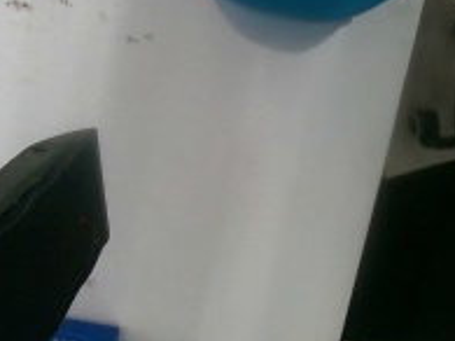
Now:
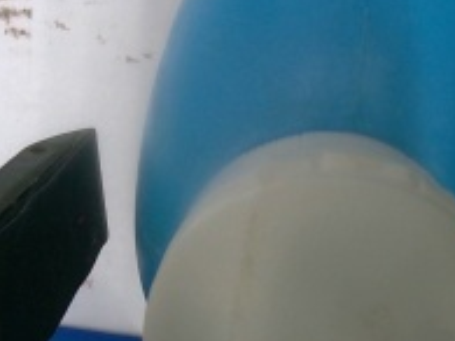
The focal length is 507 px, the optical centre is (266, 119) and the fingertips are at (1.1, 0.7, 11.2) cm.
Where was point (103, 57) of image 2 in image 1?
[104, 35]
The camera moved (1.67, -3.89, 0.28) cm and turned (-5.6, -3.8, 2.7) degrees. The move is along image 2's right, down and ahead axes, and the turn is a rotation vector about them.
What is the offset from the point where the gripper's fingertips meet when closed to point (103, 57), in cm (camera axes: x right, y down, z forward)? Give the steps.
Match in image 1: (104, 35)
Lens distortion: small
With the camera's turn undone = (104, 35) rotated by (5.6, 3.8, -2.7) degrees = (133, -8)
Disparity in y = -8 - 57 = -65 px
Pixels from centre = -8 - 119 = -127 px
Depth = (focal length · move down - pixels from centre · move ahead) / disparity = (507 · (-3.89) - (-127) · 0.28) / (-65) = (-1972.23 - (-35.56)) / (-65) = -1936.67 / (-65) = 29.8 cm
Right of the camera = (x - centre x) · depth / focal length = (103 - 266) · 29.8 / 507 = -9.6 cm
Down from the camera = (y - centre y) · depth / focal length = (57 - 119) · 29.8 / 507 = -3.6 cm
Offset = (right, down, depth) - fingertips = (-9.6, -3.6, 29.8) - (1.1, 0.7, 11.2) = (-10.7, -4.3, 18.6) cm
Between the fingers? no
